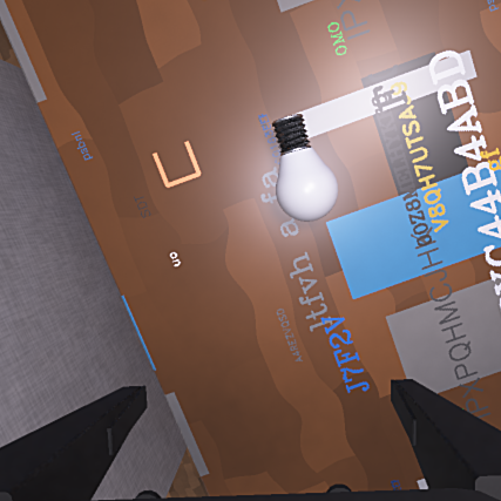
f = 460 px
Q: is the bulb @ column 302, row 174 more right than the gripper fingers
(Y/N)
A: Y
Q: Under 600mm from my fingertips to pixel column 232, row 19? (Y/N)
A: Y
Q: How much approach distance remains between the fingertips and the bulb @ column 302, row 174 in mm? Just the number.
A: 191
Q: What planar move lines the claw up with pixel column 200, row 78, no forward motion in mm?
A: left by 67, then up by 166
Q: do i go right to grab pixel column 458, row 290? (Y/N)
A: Y
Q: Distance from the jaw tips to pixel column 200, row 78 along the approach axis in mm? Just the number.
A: 235
